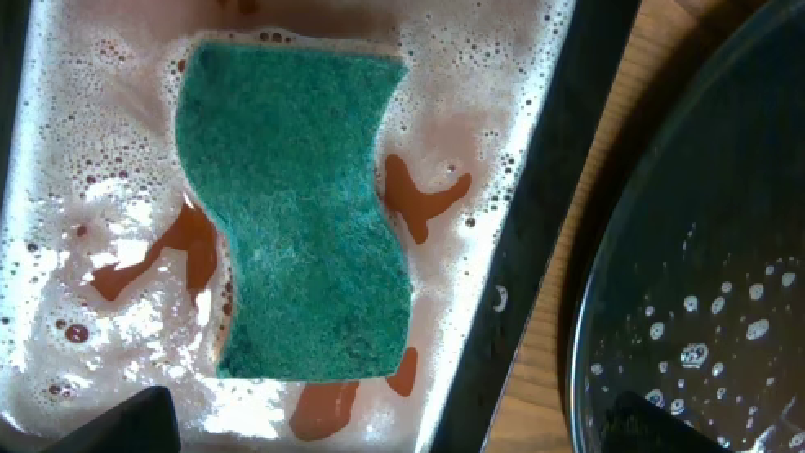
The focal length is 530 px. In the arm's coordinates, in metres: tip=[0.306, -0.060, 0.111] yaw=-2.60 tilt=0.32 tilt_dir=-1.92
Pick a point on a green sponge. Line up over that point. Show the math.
Green sponge: pixel (301, 221)
Where the gripper would land: (321, 262)
Offset right in the image: about -0.007 m
Offset up in the image: about 0.014 m
Image right, in the arm's axes = (cos(yaw), sin(yaw)) = (cos(-2.60), sin(-2.60)) = (-0.857, -0.516)
Image up, in the arm's axes = (-sin(yaw), cos(yaw)) = (0.516, -0.857)
Move = offset right * image right + offset up * image up = -0.007 * (-0.857, -0.516) + 0.014 * (0.516, -0.857) = (0.013, -0.008) m
Goal = tip + move = (0.306, -0.060) + (0.013, -0.008) = (0.319, -0.068) m
Length of the move = sqrt(0.013^2 + (-0.008)^2) = 0.015 m
Lined up before the move (within 0.02 m)? 0.015 < 0.02, so yes
